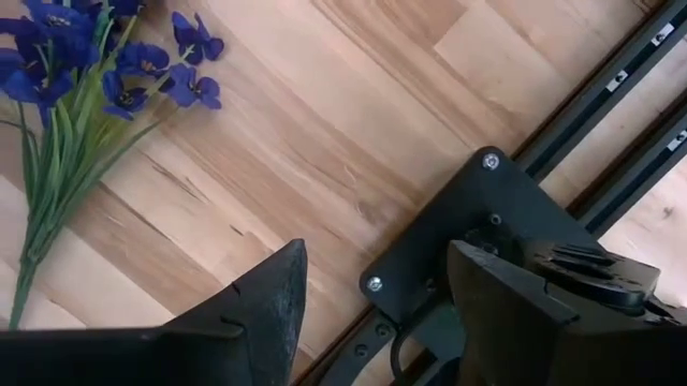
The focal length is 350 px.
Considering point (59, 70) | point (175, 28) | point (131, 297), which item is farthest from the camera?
point (131, 297)

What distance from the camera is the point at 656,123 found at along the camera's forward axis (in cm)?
23.4

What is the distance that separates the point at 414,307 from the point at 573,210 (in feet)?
0.425

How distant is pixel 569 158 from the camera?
0.778 feet

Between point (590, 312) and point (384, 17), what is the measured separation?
21.8cm

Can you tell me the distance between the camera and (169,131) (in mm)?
237

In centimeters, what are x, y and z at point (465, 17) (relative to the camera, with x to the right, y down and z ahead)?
(7.7, -11.7, 23.0)

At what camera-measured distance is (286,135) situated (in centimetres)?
23.9

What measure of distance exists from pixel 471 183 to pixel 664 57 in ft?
0.512

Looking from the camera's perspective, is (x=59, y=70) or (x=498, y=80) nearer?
(x=59, y=70)

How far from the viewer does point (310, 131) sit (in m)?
0.239

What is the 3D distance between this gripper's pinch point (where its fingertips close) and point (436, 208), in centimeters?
12.4

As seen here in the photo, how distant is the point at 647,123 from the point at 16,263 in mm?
459

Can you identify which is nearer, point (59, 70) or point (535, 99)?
point (59, 70)

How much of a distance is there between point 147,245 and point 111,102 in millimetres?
102

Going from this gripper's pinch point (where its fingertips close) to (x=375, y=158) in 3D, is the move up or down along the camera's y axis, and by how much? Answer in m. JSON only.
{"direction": "up", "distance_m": 0.042}

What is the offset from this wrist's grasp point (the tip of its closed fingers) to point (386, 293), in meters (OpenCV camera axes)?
(0.014, 0.049, 0.121)

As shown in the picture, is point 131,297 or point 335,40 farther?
point 131,297

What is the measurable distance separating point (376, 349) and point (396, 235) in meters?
0.078

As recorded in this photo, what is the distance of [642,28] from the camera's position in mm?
222

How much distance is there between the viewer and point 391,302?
23.1cm

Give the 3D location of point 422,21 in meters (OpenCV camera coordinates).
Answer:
(0.048, -0.114, 0.230)

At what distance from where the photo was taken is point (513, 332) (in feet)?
0.232

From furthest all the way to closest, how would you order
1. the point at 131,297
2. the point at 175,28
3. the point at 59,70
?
the point at 131,297, the point at 175,28, the point at 59,70

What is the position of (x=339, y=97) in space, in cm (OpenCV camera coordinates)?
(-0.7, -6.5, 23.6)

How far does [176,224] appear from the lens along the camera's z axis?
0.814ft

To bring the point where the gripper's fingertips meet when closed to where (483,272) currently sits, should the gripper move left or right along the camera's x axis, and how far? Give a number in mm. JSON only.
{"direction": "right", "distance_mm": 21}
